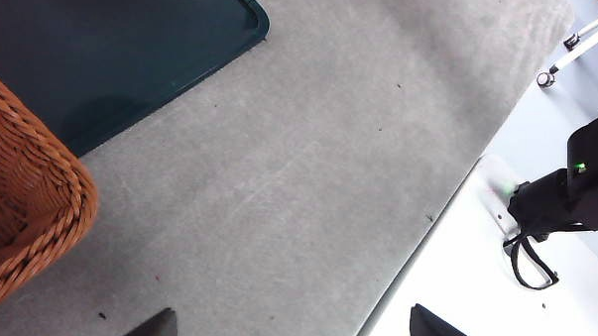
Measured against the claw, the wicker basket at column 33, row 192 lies left.
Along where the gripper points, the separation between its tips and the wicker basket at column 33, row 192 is 15.9 cm.
